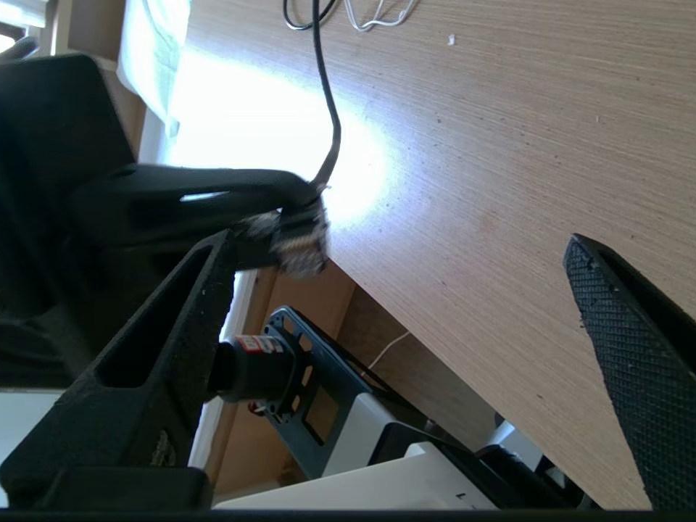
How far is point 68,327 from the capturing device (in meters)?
0.165

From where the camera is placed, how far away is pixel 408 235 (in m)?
0.446

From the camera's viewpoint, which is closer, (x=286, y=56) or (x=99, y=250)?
(x=99, y=250)

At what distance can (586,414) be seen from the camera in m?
0.310

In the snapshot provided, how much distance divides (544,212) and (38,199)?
1.006 ft

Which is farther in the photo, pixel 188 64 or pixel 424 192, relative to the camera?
pixel 188 64

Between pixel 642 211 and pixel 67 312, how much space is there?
1.026 feet

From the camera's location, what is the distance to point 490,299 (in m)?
0.372

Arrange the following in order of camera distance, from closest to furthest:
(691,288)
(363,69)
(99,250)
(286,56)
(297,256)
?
(297,256) < (99,250) < (691,288) < (363,69) < (286,56)

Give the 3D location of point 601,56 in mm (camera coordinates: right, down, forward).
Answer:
(172, -139, 309)

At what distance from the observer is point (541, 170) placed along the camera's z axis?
34.0cm

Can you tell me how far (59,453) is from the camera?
6.4 centimetres

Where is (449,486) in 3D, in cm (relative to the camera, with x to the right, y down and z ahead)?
(8.8, 19.6, 40.0)

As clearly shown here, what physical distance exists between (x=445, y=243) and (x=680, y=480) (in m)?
0.341

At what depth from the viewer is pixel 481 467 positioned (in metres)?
0.443

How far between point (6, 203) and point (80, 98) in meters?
0.042

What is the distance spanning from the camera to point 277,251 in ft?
0.418

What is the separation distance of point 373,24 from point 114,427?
49.8 cm

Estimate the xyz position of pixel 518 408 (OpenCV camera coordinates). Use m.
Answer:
(0.130, 0.112, 0.349)

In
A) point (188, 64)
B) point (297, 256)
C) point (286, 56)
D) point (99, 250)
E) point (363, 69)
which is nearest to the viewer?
point (297, 256)

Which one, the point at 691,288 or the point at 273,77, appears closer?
the point at 691,288

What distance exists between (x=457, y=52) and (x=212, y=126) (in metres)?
0.506

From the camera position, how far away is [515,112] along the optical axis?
0.357 metres
